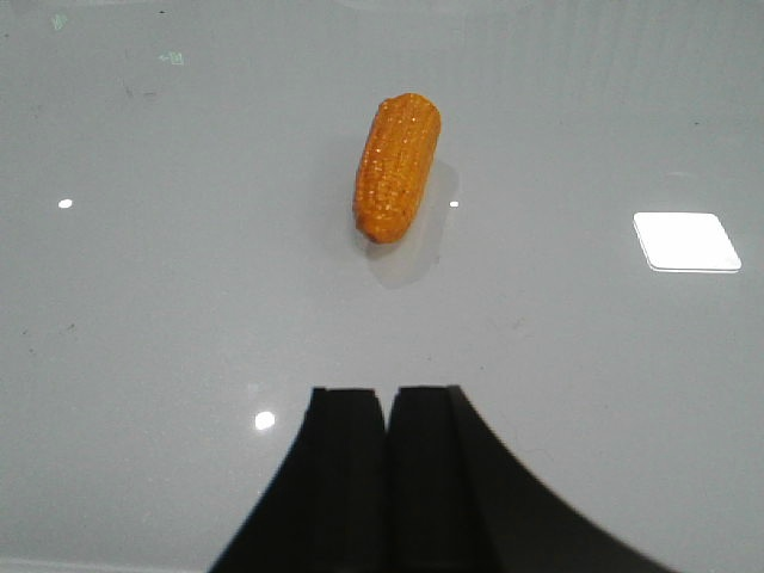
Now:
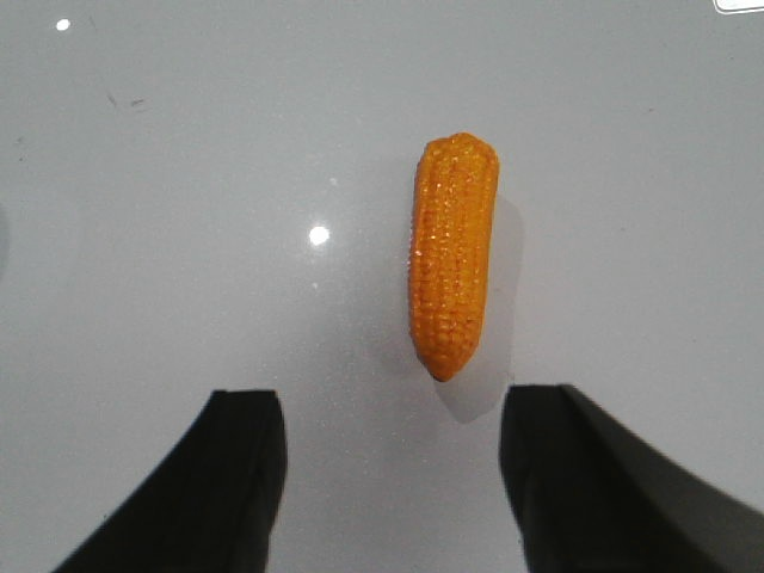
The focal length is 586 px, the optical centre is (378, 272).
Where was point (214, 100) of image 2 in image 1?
[215, 97]
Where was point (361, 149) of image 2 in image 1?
[331, 129]
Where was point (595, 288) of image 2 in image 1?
[514, 212]
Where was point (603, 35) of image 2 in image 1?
[530, 86]
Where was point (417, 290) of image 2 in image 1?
[363, 170]
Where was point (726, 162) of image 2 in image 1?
[621, 152]
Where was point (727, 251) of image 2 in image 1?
[622, 197]
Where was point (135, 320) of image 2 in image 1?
[102, 209]
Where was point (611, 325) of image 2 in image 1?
[526, 233]
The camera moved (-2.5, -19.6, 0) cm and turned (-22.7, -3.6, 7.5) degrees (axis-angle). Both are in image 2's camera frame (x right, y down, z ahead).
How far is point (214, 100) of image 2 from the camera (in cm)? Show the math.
In image 1: (215, 97)
Lens distortion: small
With the camera's turn undone = (215, 97) rotated by (22.7, 3.6, -7.5) degrees = (180, -172)
Parallax in y = -172 - 100 = -272 px
Pixels from centre = -172 - 272 = -444 px
Depth = (focal length * move down - pixels from centre * move ahead) / parallax = (586 * (-19.6) - (-444) * 0) / (-272) = (-11485.6 - 0) / (-272) = -11485.6 / (-272) = 42.2 cm
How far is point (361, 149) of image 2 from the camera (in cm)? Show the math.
In image 1: (331, 129)
Lens distortion: small
With the camera's turn undone = (331, 129) rotated by (22.7, 3.6, -7.5) degrees = (323, -151)
Parallax in y = -151 - 149 = -300 px
Pixels from centre = -151 - 272 = -423 px
Depth = (focal length * move down - pixels from centre * move ahead) / parallax = (586 * (-19.6) - (-423) * 0) / (-300) = (-11485.6 - 0) / (-300) = -11485.6 / (-300) = 38.3 cm
